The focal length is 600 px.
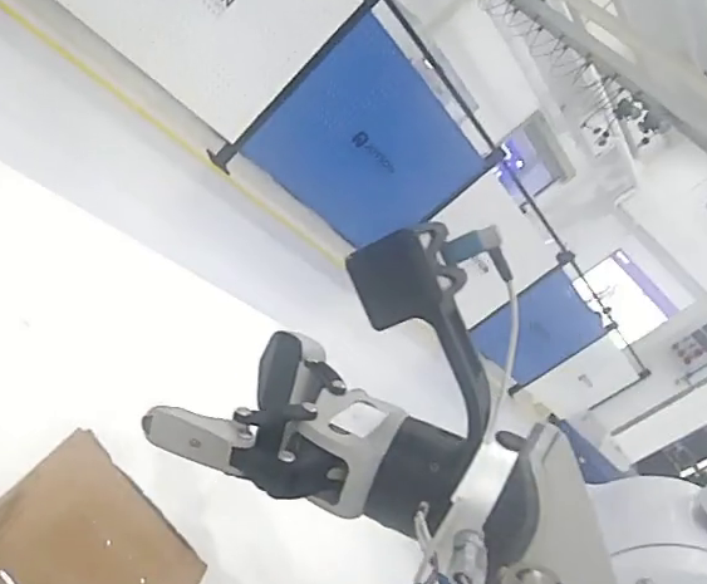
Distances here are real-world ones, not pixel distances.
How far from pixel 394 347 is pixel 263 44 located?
2.050 meters

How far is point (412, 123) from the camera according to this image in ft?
12.736

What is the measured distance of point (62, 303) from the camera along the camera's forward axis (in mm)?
418

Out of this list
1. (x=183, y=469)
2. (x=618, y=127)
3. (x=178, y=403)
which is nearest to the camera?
(x=183, y=469)

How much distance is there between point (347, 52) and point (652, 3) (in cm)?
468.0

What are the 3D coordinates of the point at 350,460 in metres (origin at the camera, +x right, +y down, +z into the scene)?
(0.000, 0.078, 0.281)

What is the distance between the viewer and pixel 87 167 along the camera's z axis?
85.87 inches

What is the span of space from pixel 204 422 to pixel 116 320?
0.732ft

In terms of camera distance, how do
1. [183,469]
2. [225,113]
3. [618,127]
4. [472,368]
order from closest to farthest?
[472,368], [183,469], [225,113], [618,127]

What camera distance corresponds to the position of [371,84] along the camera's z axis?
3.611m

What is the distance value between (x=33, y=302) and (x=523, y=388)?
667.5 centimetres

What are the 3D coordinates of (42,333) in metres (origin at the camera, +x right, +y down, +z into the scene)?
(-0.206, 0.024, 0.375)

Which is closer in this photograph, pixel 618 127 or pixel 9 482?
pixel 9 482

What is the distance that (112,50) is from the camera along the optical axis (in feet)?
9.775

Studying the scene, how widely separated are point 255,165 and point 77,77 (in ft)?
4.055

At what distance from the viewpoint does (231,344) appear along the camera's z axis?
1.993ft

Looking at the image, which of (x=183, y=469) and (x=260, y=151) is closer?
(x=183, y=469)

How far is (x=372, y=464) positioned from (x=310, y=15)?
3.280m

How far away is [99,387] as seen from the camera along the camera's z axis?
1.274ft

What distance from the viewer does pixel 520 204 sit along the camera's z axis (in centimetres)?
472.0

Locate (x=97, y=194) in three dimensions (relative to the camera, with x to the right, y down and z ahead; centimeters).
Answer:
(-90.7, -36.5, 211.2)

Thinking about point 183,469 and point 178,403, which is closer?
point 183,469

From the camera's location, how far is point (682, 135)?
737.7 cm
